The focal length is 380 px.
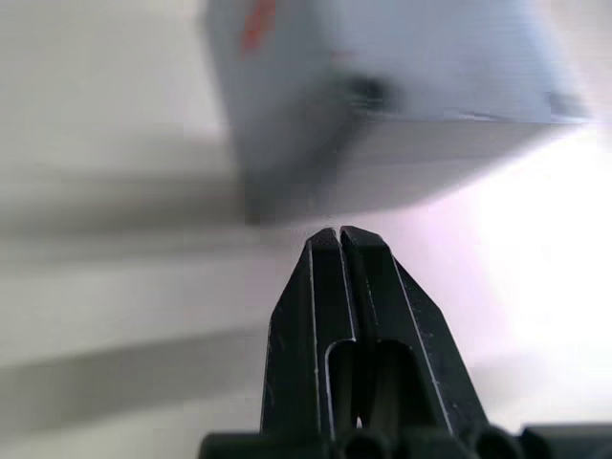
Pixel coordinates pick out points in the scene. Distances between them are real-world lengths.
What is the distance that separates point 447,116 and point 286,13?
0.151 feet

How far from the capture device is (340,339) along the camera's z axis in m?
0.061

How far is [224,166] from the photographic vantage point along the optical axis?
0.127m

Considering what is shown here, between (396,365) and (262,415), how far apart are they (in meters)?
0.023

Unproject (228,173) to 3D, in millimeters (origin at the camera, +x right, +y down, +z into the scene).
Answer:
(-26, -18, 127)

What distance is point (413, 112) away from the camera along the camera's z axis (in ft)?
0.272

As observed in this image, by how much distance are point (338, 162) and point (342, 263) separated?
0.022 meters

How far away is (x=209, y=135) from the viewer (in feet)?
0.424

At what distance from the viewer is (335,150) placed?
0.073m

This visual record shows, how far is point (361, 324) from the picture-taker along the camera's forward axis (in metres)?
0.066

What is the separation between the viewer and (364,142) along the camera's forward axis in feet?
0.241

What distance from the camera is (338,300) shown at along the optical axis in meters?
0.069

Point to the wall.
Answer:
(115,86)

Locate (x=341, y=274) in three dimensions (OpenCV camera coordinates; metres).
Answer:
(0.007, 0.010, 0.076)

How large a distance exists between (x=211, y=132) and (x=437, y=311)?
0.096 m
